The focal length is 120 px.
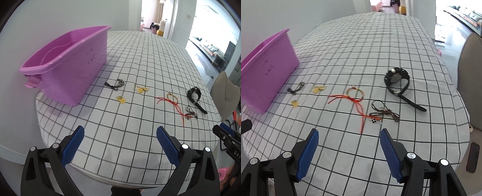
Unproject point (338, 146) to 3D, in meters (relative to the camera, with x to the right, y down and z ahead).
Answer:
(-0.048, 0.105, 0.242)

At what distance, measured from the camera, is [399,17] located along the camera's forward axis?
0.750 m

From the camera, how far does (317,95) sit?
34.8cm

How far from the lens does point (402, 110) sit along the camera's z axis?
0.276m

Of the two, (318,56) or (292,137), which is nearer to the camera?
(292,137)

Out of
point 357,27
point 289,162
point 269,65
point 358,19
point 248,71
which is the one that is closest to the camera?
point 289,162

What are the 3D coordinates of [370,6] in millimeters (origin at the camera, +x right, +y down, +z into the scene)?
(230, -1743, 1806)

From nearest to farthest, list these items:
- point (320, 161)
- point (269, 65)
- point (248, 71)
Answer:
point (320, 161), point (248, 71), point (269, 65)

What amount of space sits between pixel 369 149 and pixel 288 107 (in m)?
0.289

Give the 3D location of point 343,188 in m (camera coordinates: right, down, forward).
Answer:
(-0.031, 0.175, 0.183)

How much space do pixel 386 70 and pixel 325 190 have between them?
362mm

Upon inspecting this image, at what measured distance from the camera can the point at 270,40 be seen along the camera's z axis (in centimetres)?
42.8

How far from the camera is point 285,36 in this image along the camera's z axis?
0.373 meters

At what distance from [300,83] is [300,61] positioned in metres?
0.193

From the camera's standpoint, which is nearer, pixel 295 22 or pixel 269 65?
pixel 269 65

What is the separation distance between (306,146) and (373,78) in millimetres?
301

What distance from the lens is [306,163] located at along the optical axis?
0.238 ft

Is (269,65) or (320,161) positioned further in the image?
(269,65)

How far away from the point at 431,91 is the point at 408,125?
13.0 centimetres

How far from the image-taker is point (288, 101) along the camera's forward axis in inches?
14.03

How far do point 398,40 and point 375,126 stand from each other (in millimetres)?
430

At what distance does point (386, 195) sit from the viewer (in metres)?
0.165

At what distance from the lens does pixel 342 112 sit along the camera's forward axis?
0.296 m
